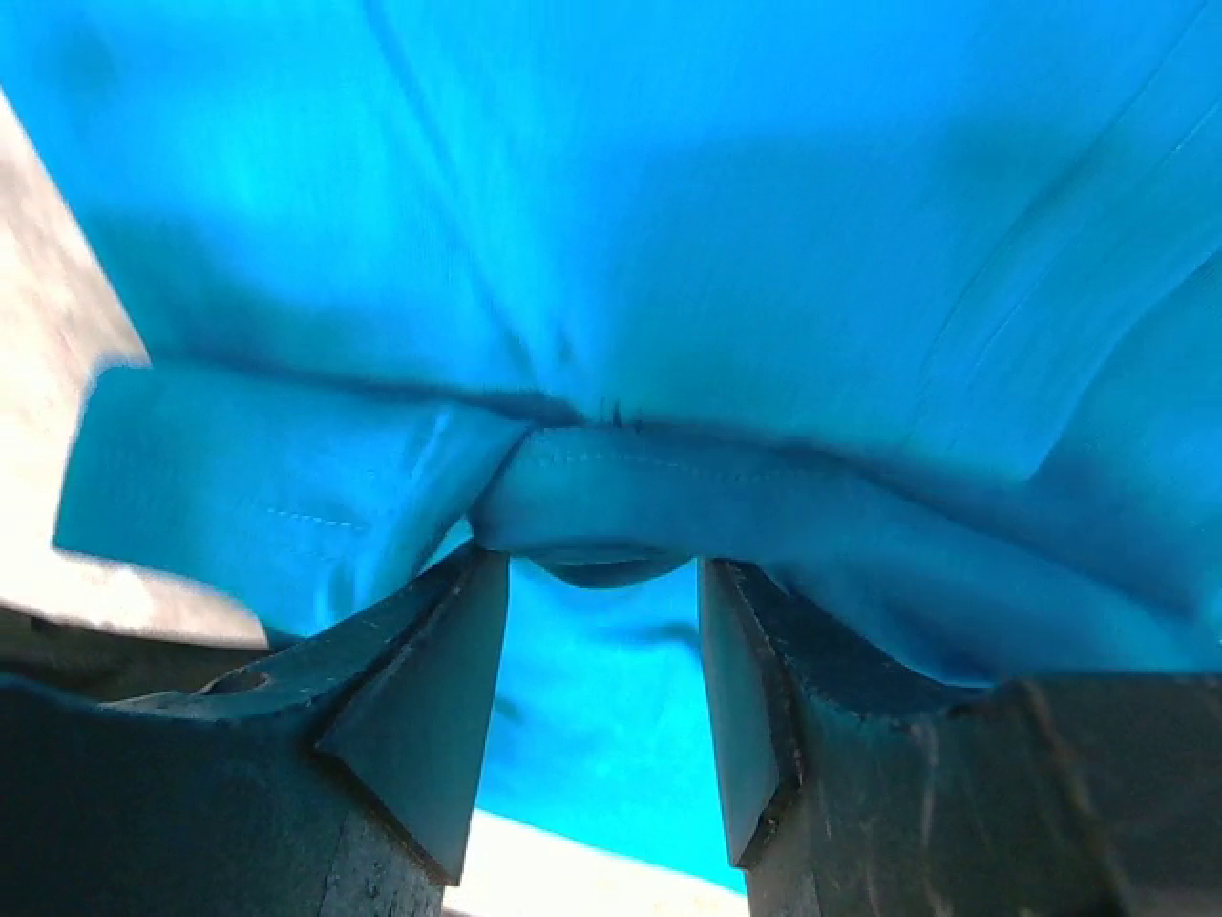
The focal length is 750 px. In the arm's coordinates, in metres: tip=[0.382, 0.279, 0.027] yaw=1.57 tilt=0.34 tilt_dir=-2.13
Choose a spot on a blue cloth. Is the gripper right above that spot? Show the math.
Blue cloth: at (833, 295)
Where the gripper would land: (599, 547)
Error right in the picture: about 0.036 m
Error up in the picture: about 0.059 m
Picture right, in the arm's axes = (cos(yaw), sin(yaw)) = (cos(1.57), sin(1.57)) = (0.001, 1.000)
Picture up, in the arm's axes = (-sin(yaw), cos(yaw)) = (-1.000, 0.001)
Move = error right * picture right + error up * picture up = 0.036 * (0.001, 1.000) + 0.059 * (-1.000, 0.001) = (-0.059, 0.036) m
Goal = tip + move = (0.382, 0.279) + (-0.059, 0.036) = (0.323, 0.315) m
Length of the move = sqrt((-0.059)^2 + 0.036^2) = 0.069 m
Lined up (within 0.02 m)? 0.069 >= 0.02, so no
